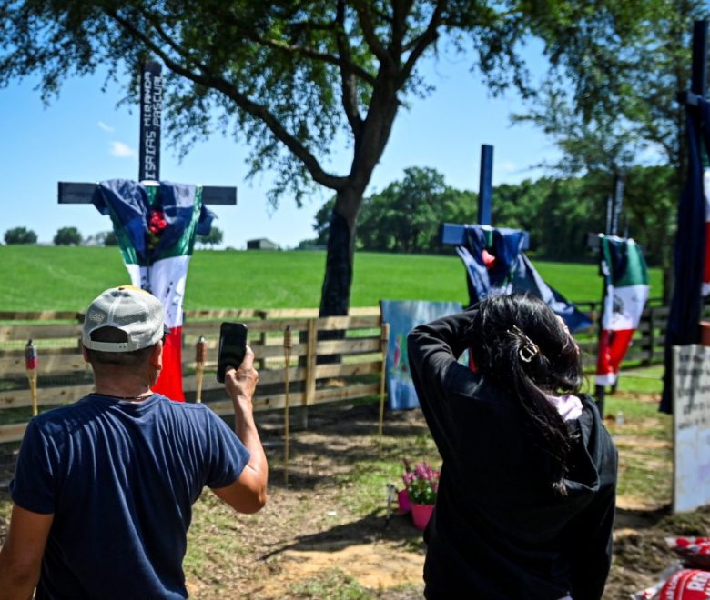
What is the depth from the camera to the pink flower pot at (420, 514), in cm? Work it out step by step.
Opposite edges: (422, 504), (422, 530)
Actual span parallel to the image plane ≈ 19.3 cm
Span in the image = 530 - 504 = 26 px
Focal length ≈ 760 px
Depth = focal length * actual span / span in the image = 760 * 19.3 / 26 = 564.2 cm
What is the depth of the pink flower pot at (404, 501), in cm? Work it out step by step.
Opposite edges: (403, 488), (404, 514)
Actual span parallel to the image plane ≈ 19.1 cm
Span in the image = sqrt((404 - 403)^2 + (514 - 488)^2) = 26 px
Depth = focal length * actual span / span in the image = 760 * 19.1 / 26 = 558.3 cm
